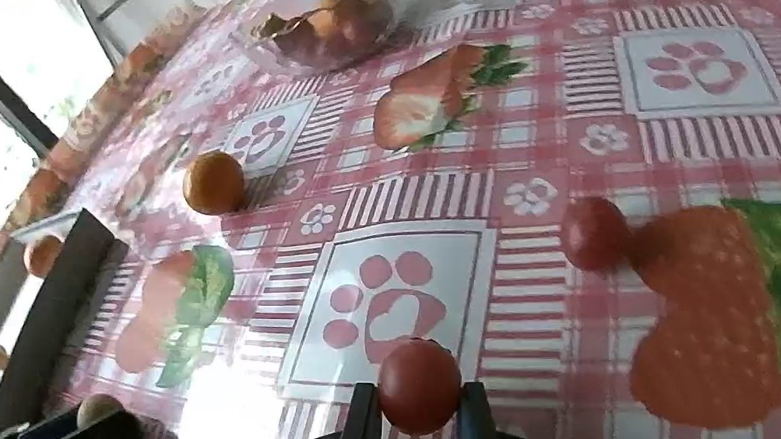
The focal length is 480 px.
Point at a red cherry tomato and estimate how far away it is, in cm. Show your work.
Pixel: (419, 384)
Edge pixels: (419, 337), (419, 436)
Size in the image = 436 - 337 = 99 px
Physical size ≈ 2.4 cm
Distance from the camera = focal length * physical size / size in the image = 480 * 2.4 / 99 = 11.6 cm
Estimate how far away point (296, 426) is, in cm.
15.5
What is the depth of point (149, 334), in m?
0.220
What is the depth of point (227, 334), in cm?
19.5
